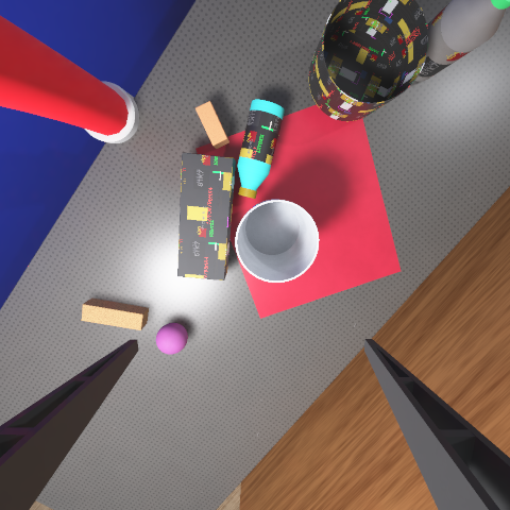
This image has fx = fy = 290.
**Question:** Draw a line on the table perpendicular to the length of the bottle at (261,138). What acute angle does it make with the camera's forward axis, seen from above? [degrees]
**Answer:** 76 deg

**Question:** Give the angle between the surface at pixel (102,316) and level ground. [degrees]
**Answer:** 0 deg

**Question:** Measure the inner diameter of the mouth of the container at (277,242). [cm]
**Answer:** 10.8 cm

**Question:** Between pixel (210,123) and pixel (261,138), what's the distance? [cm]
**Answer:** 8.3 cm

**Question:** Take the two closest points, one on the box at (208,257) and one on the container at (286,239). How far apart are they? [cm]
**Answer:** 2.1 cm

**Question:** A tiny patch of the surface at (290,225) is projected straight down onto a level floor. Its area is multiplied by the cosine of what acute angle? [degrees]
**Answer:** 0 deg

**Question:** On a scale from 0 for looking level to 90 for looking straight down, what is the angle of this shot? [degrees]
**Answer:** 77 deg

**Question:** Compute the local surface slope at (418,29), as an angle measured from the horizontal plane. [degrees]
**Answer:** 90 deg

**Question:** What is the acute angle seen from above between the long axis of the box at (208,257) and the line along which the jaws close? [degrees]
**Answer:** 84 deg

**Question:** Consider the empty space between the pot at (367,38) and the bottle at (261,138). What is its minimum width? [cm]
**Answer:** 5.6 cm

